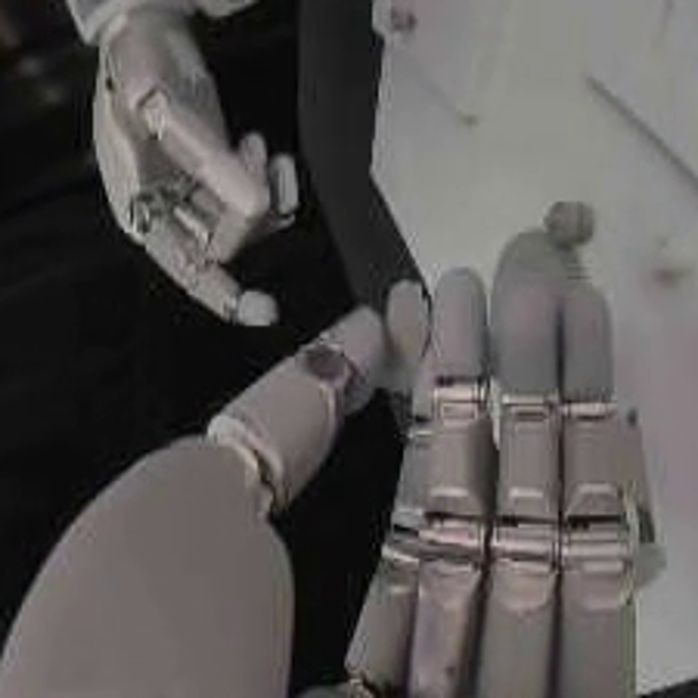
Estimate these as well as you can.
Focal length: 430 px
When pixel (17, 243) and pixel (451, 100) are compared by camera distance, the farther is pixel (17, 243).
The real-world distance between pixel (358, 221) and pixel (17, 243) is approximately 1316 mm.
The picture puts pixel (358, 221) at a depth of 473 mm.
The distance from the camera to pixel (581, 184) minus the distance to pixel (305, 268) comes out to -835 mm.
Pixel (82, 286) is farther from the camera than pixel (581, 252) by 860 mm.
